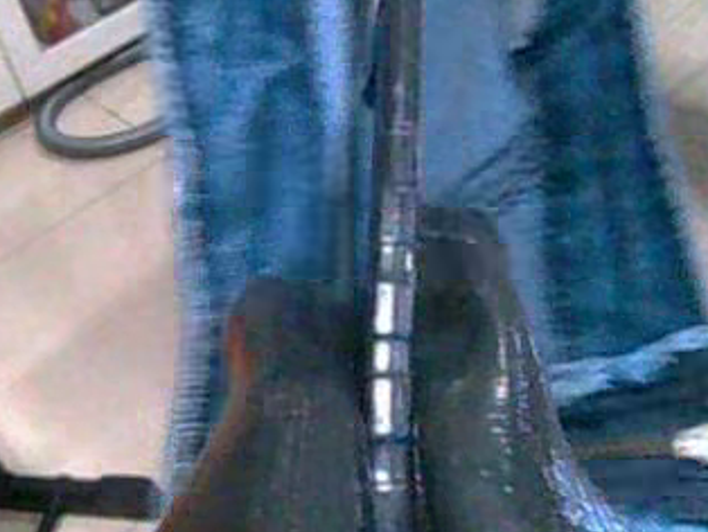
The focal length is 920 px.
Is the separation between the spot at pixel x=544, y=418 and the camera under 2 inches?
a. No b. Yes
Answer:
a
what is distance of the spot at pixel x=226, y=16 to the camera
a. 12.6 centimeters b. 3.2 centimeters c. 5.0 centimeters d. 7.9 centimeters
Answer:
a
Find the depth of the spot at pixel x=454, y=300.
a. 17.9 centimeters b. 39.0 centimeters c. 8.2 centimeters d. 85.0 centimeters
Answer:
c
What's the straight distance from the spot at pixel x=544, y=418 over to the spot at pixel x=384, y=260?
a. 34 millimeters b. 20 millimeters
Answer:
b
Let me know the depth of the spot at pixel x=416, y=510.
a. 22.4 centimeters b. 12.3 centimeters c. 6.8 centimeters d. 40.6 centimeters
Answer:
c
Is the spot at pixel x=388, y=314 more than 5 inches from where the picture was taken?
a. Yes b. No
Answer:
b
